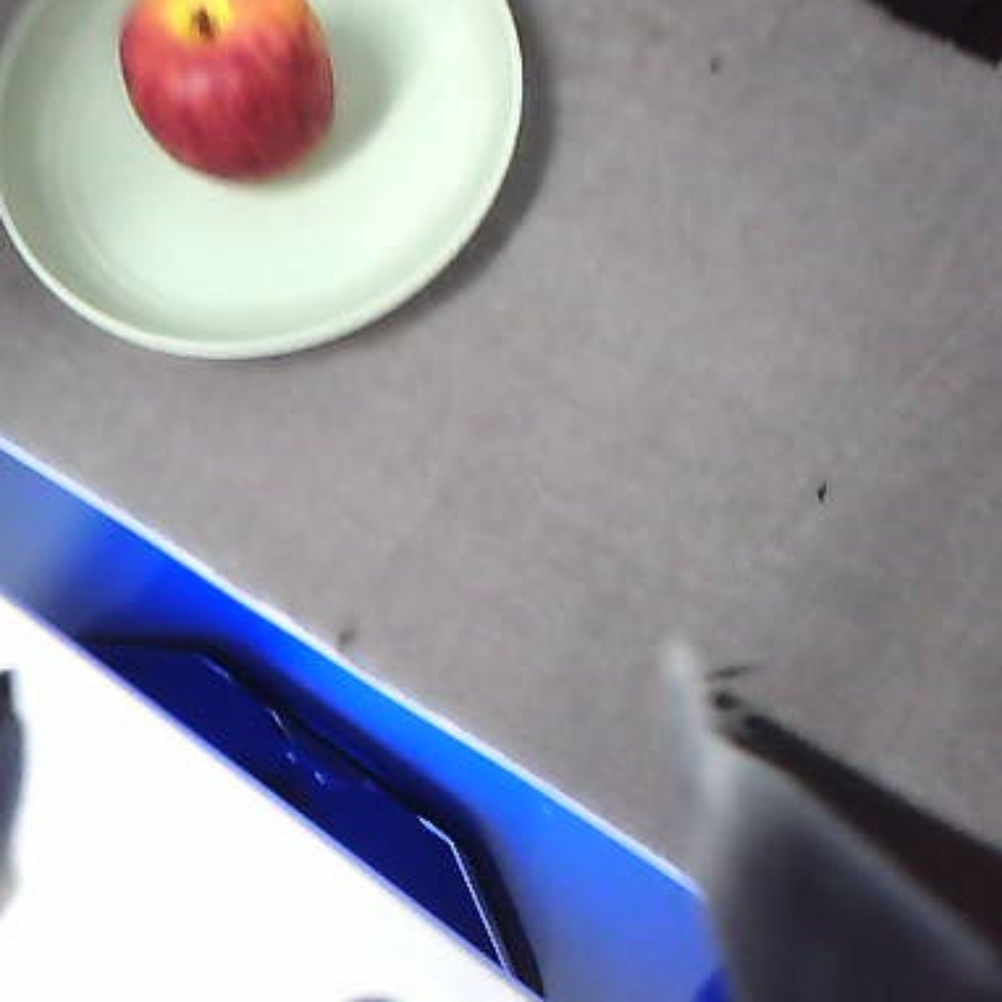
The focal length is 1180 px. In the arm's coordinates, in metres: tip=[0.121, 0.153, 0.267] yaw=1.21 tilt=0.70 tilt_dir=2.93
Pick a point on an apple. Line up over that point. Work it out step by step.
Apple: pixel (224, 59)
Spot straight below the gripper: (445, 809)
Offset right in the image ≈ -0.065 m
Offset up in the image ≈ 0.230 m
Image right, in the arm's axes = (cos(yaw), sin(yaw)) = (cos(1.21), sin(1.21)) = (0.353, 0.936)
Image up, in the arm's axes = (-sin(yaw), cos(yaw)) = (-0.936, 0.353)
Move = offset right * image right + offset up * image up = -0.065 * (0.353, 0.936) + 0.230 * (-0.936, 0.353) = (-0.238, 0.020) m
Goal = tip + move = (0.121, 0.153) + (-0.238, 0.020) = (-0.117, 0.173) m
Length of the move = sqrt((-0.238)^2 + 0.020^2) = 0.239 m
Lined up already (within 0.02 m)? 0.239 >= 0.02, so no
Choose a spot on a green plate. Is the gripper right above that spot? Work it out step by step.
Green plate: pixel (184, 260)
Spot straight below the gripper: (445, 809)
Offset right in the image ≈ -0.093 m
Offset up in the image ≈ 0.194 m
Image right, in the arm's axes = (cos(yaw), sin(yaw)) = (cos(1.21), sin(1.21)) = (0.353, 0.936)
Image up, in the arm's axes = (-sin(yaw), cos(yaw)) = (-0.936, 0.353)
Move = offset right * image right + offset up * image up = -0.093 * (0.353, 0.936) + 0.194 * (-0.936, 0.353) = (-0.214, -0.019) m
Goal = tip + move = (0.121, 0.153) + (-0.214, -0.019) = (-0.093, 0.134) m
Length of the move = sqrt((-0.214)^2 + (-0.019)^2) = 0.215 m
Lined up (within 0.02 m)? 0.215 >= 0.02, so no
